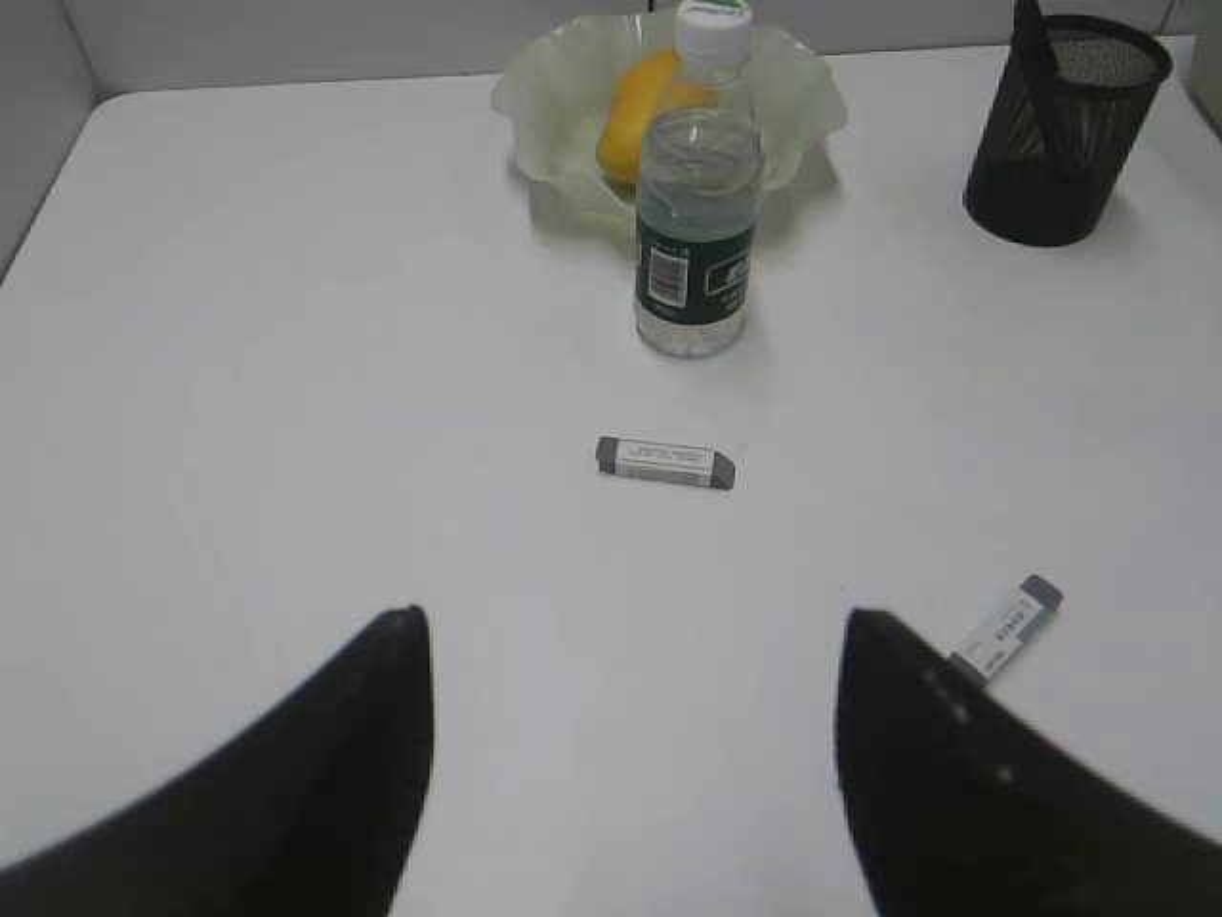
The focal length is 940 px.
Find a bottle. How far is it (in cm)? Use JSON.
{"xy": [701, 161], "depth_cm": 41.2}
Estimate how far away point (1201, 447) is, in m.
0.449
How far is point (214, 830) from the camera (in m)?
0.072
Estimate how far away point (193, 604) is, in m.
0.397
